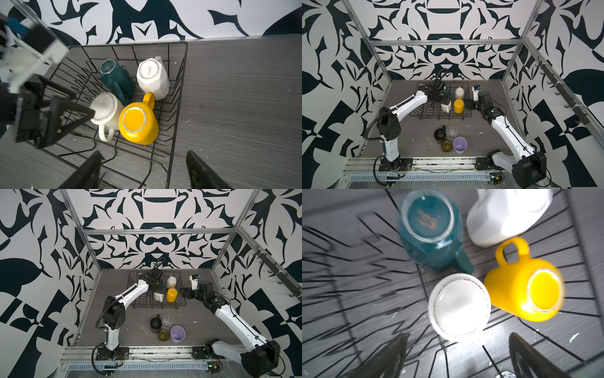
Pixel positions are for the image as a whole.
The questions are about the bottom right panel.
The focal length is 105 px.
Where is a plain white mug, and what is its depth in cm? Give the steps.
Pixel: (459, 305)
Edges: (428, 304), (490, 311)
Apparent size = √((490 - 428)² + (311 - 304)²) = 62 px
True size ≈ 8.3 cm
Distance from the camera = focal length · true size / apparent size = 105 · 8.3 / 62 = 14.1 cm
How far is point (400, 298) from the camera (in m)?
0.222
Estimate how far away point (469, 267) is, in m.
0.153
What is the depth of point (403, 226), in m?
0.100
